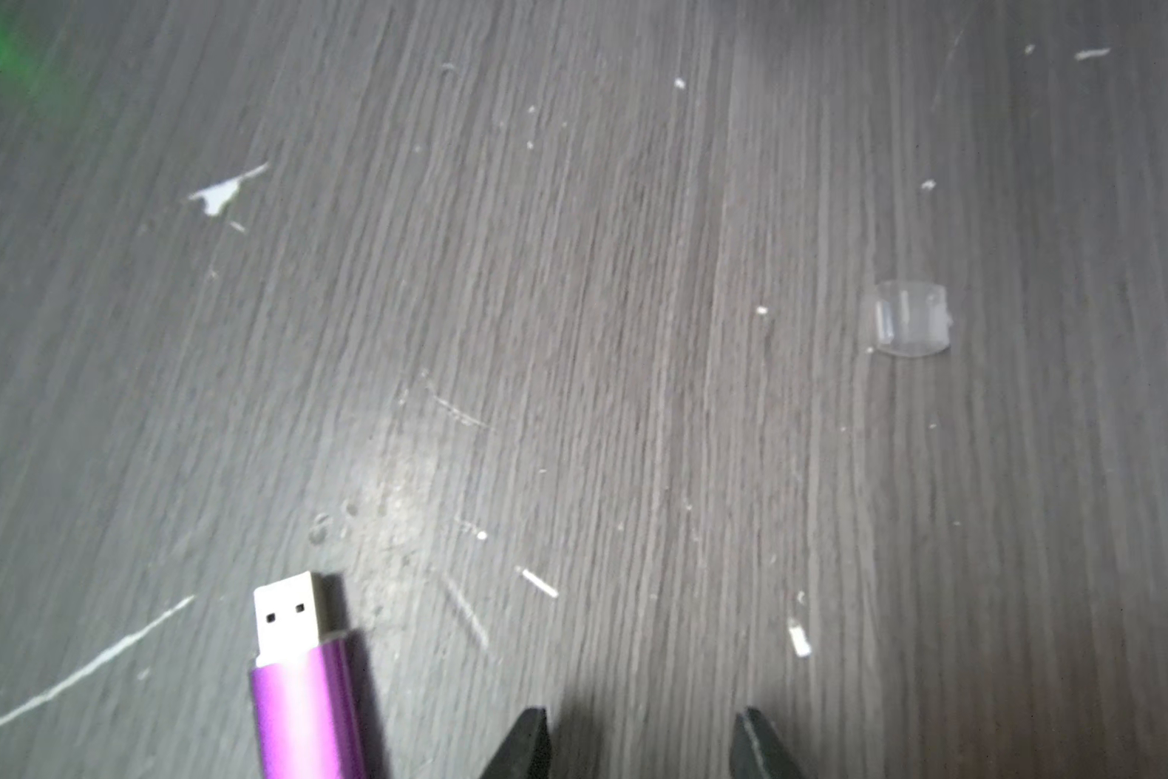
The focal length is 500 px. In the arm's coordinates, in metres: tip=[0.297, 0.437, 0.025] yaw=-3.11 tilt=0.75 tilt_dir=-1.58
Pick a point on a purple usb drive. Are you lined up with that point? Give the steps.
Purple usb drive: pixel (304, 704)
Going straight down, the gripper lands at: (653, 723)
Offset right in the image ≈ -0.067 m
Offset up in the image ≈ 0.004 m
Image right, in the arm's axes = (cos(yaw), sin(yaw)) = (cos(-3.11), sin(-3.11)) = (-1.000, -0.032)
Image up, in the arm's axes = (-sin(yaw), cos(yaw)) = (0.032, -1.000)
Move = offset right * image right + offset up * image up = -0.067 * (-1.000, -0.032) + 0.004 * (0.032, -1.000) = (0.067, -0.002) m
Goal = tip + move = (0.297, 0.437) + (0.067, -0.002) = (0.364, 0.435) m
Distance to move = sqrt(0.067^2 + (-0.002)^2) = 0.067 m
Lined up (within 0.02 m)? 0.067 >= 0.02, so no
